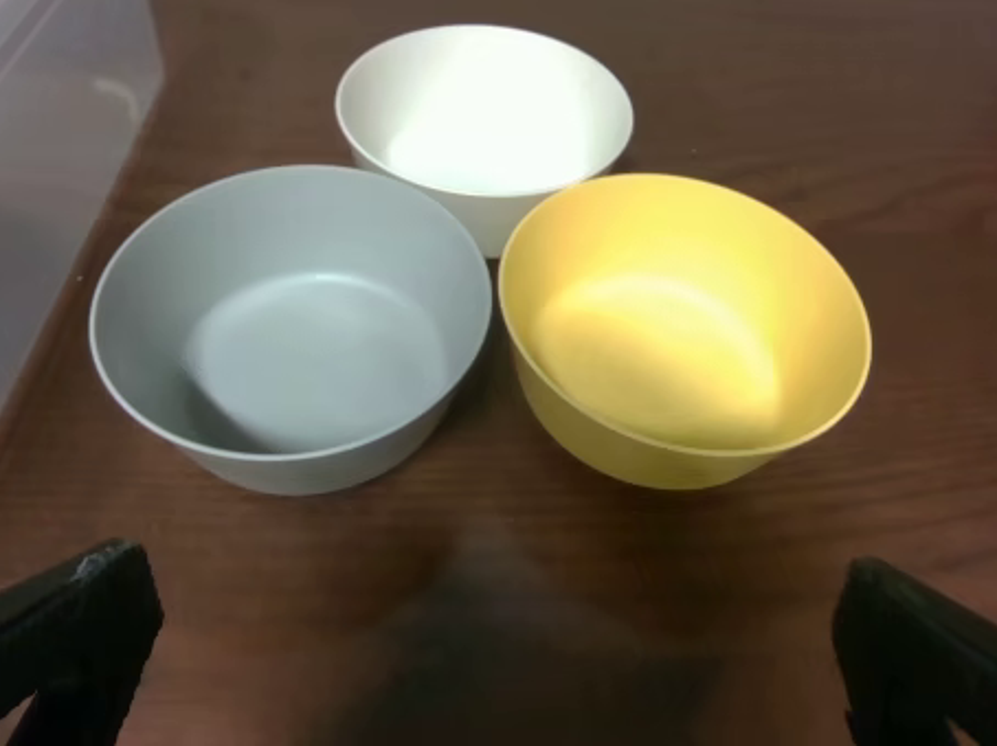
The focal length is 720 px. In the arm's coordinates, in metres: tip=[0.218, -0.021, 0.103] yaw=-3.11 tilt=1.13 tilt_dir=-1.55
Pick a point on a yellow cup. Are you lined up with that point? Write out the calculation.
Yellow cup: at (684, 310)
Spot straight below the gripper: below the image
Gap right in the image ≈ 0.082 m
Gap up in the image ≈ 0.161 m
Image right, in the arm's axes = (cos(yaw), sin(yaw)) = (cos(-3.11), sin(-3.11)) = (-1.000, -0.032)
Image up, in the arm's axes = (-sin(yaw), cos(yaw)) = (0.032, -1.000)
Move = gap right * image right + gap up * image up = 0.082 * (-1.000, -0.032) + 0.161 * (0.032, -1.000) = (-0.077, -0.164) m
Goal = tip + move = (0.218, -0.021) + (-0.077, -0.164) = (0.141, -0.185) m
Distance to move = sqrt((-0.077)^2 + (-0.164)^2) = 0.181 m
Lined up (within 0.02 m)? 0.181 >= 0.02, so no
